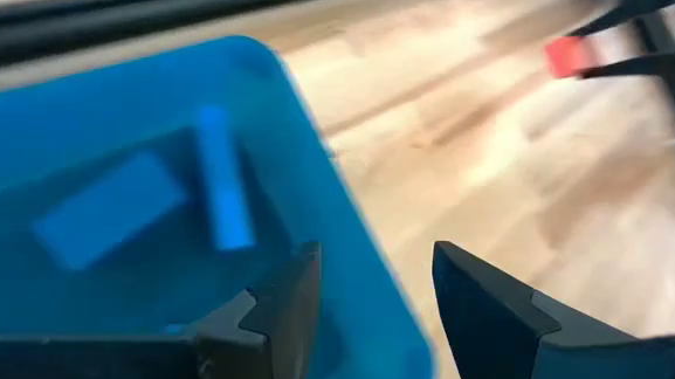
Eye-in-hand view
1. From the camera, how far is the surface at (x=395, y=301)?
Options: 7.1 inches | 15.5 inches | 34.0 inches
7.1 inches
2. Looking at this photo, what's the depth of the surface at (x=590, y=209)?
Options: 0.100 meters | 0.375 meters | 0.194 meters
0.375 meters
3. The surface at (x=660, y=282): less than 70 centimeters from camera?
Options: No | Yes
Yes
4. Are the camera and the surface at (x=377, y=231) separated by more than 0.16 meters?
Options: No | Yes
Yes
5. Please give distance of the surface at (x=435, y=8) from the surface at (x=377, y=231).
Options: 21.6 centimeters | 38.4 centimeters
21.6 centimeters
